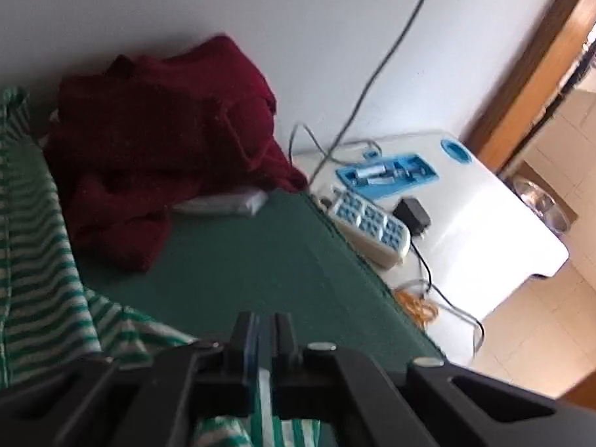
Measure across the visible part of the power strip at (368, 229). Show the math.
Real size ≈ 15.5 cm
Endpoints: (327, 200), (405, 256)
Size in the image = √((405 - 327)² + (256 - 200)²) = 96 px
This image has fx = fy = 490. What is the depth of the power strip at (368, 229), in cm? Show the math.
Distance = focal length · real size / size in the image = 490 · 15.5 / 96 = 79.1 cm
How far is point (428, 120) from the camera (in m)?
1.210
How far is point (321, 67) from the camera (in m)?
0.814
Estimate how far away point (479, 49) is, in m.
1.088
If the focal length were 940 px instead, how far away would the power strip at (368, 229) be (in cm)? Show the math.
Distance = focal length · real size / size in the image = 940 · 15.5 / 96 = 151.8 cm
